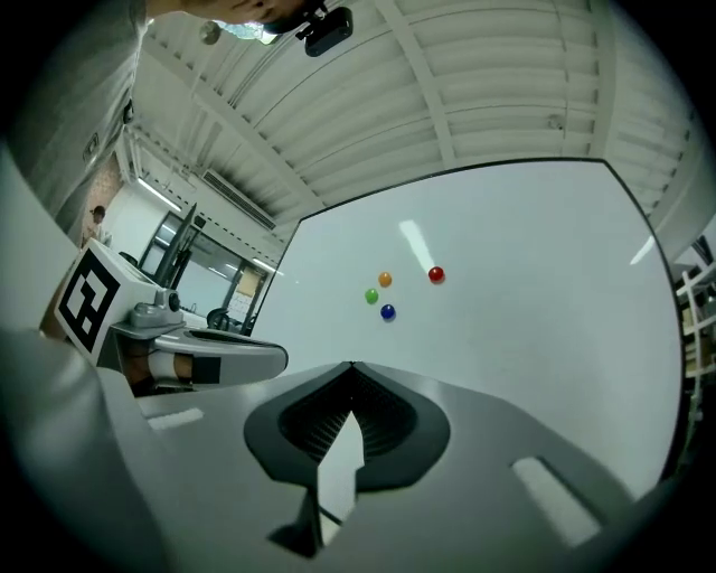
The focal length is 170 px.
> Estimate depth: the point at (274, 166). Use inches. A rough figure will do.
62
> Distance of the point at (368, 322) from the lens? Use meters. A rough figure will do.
0.36
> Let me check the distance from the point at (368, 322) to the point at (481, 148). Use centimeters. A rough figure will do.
183
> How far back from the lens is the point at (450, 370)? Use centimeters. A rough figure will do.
24
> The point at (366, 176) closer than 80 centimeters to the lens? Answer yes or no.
No
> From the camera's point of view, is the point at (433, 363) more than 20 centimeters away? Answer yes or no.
Yes
